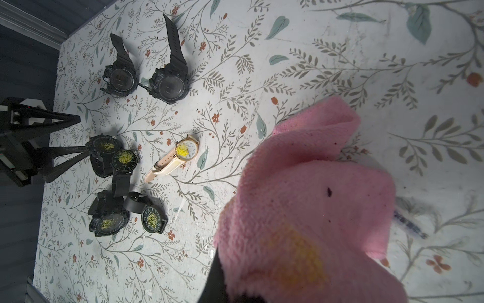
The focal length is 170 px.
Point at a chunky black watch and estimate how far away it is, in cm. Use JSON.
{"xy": [137, 204], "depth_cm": 27.3}
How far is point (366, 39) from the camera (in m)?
0.17
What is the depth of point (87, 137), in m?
0.42
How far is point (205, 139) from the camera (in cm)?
25.0
